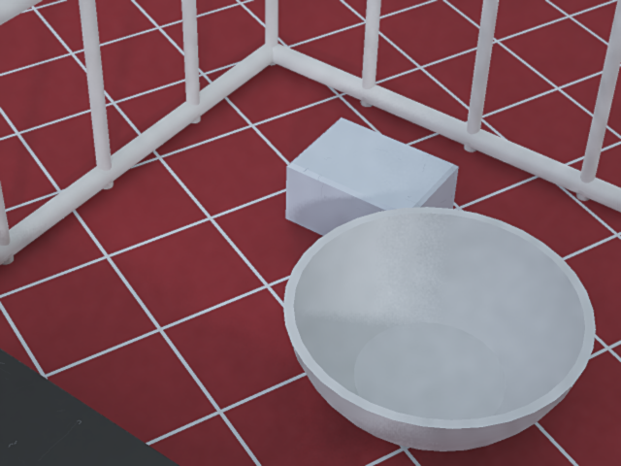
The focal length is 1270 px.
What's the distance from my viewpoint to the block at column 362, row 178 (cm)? 43.3
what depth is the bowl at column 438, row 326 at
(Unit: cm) 41.3
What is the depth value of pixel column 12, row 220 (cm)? 45.2
